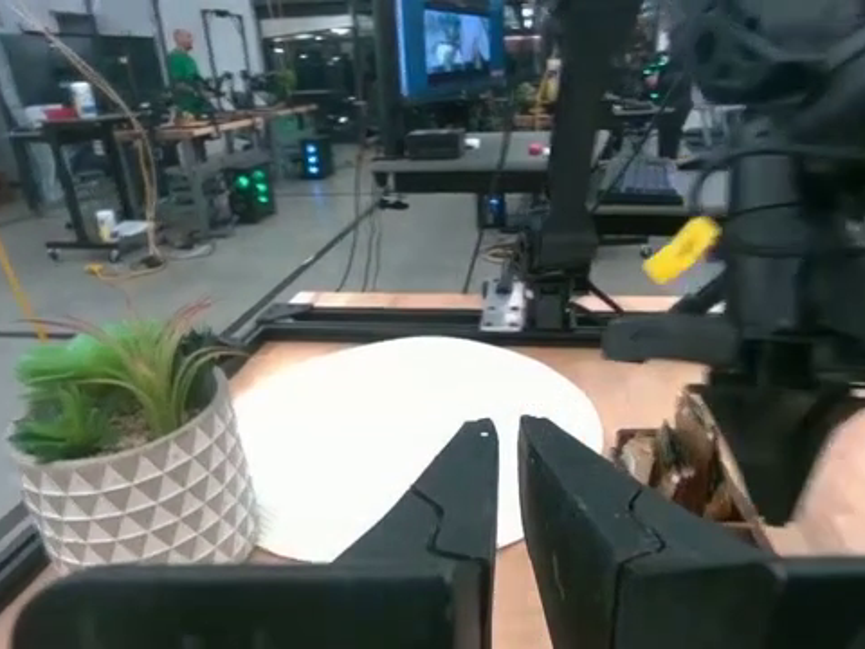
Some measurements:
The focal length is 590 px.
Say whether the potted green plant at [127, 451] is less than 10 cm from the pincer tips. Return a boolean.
false
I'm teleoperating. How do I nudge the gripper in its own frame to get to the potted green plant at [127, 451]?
left: 18.9 cm, down: 11.9 cm and forward: 18.4 cm
